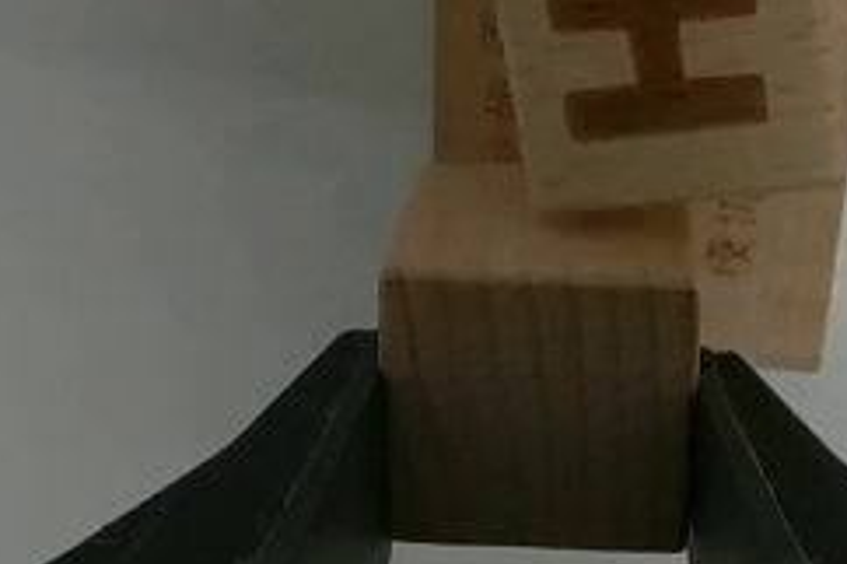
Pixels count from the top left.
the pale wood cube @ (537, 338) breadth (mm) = 29
